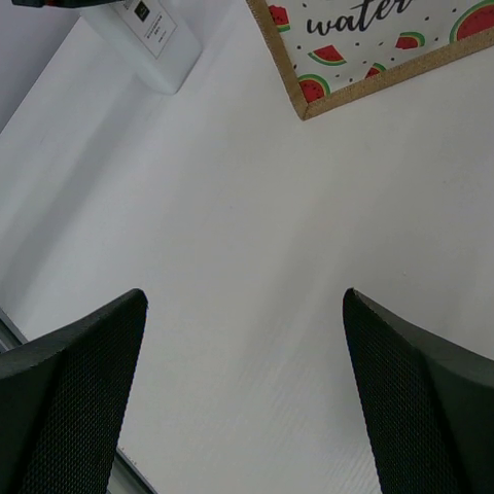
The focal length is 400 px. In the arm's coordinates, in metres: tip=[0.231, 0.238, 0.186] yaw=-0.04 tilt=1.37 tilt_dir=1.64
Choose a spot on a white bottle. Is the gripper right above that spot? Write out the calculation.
White bottle: at (146, 41)
Where the gripper would land: (359, 368)
Error right in the image ≈ -0.166 m
Error up in the image ≈ 0.345 m
Image right, in the arm's axes = (cos(yaw), sin(yaw)) = (cos(-0.04), sin(-0.04)) = (0.999, -0.040)
Image up, in the arm's axes = (-sin(yaw), cos(yaw)) = (0.040, 0.999)
Move = error right · image right + error up · image up = -0.166 · (0.999, -0.040) + 0.345 · (0.040, 0.999) = (-0.152, 0.351) m
New position = tip + move = (0.231, 0.238) + (-0.152, 0.351) = (0.079, 0.589) m
Length of the move = √((-0.152)² + 0.351²) = 0.382 m
Lined up (within 0.02 m)? 0.382 ≥ 0.02, so no
